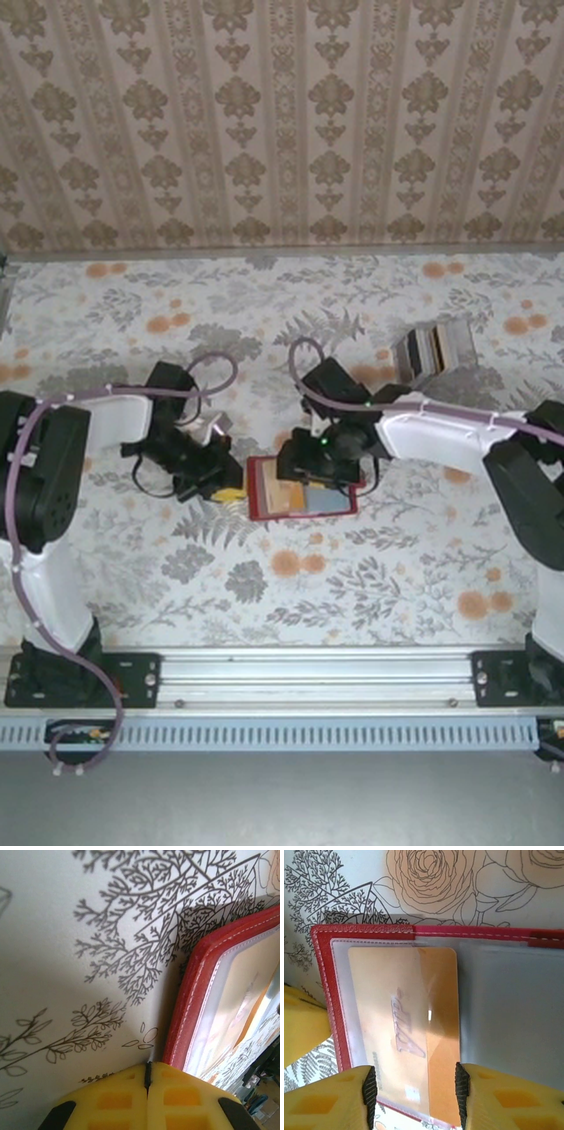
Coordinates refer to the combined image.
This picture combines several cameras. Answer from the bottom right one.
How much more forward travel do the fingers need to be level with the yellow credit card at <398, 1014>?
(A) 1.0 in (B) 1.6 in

A

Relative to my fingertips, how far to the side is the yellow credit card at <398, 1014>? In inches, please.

0.3 in left

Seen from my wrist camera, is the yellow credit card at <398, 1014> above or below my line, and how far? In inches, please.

0.5 in up

